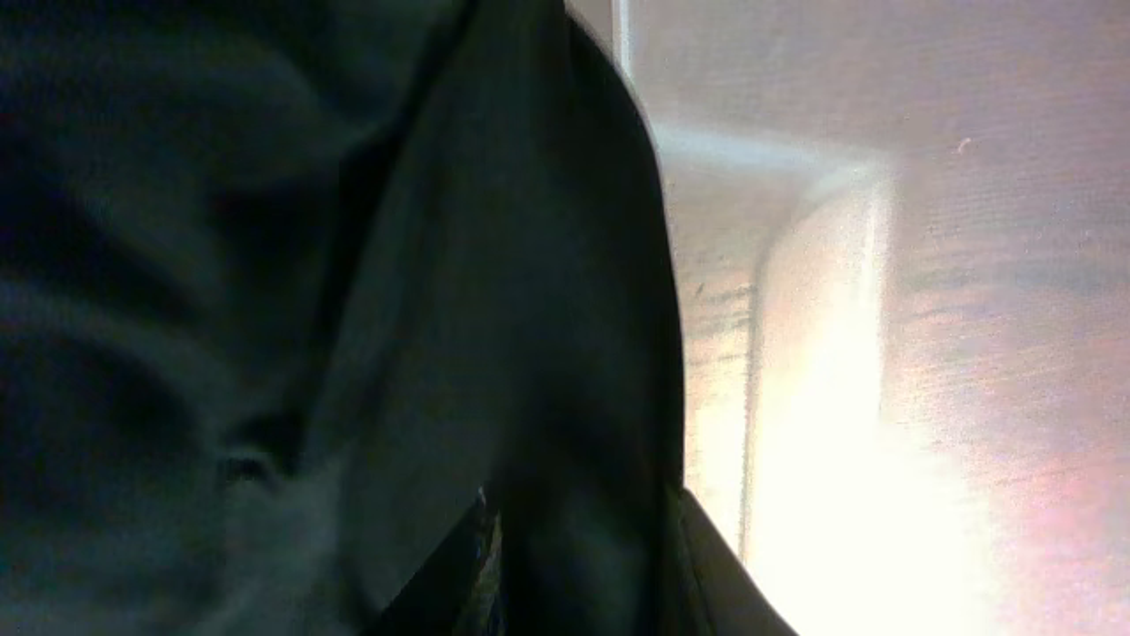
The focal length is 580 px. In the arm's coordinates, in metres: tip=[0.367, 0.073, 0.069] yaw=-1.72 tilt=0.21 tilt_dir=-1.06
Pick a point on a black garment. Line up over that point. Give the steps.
Black garment: pixel (339, 315)
Spot straight below the gripper: (519, 364)
Error right in the picture: about -0.049 m
Error up in the picture: about 0.015 m
Picture right, in the arm's axes = (cos(yaw), sin(yaw)) = (cos(-1.72), sin(-1.72)) = (-0.149, -0.989)
Picture up, in the arm's axes = (-sin(yaw), cos(yaw)) = (0.989, -0.149)
Move = error right * picture right + error up * picture up = -0.049 * (-0.149, -0.989) + 0.015 * (0.989, -0.149) = (0.022, 0.046) m
Goal = tip + move = (0.367, 0.073) + (0.022, 0.046) = (0.389, 0.119) m
Distance to move = sqrt(0.022^2 + 0.046^2) = 0.051 m
Lined up before the move (within 0.02 m)? 0.051 >= 0.02, so no
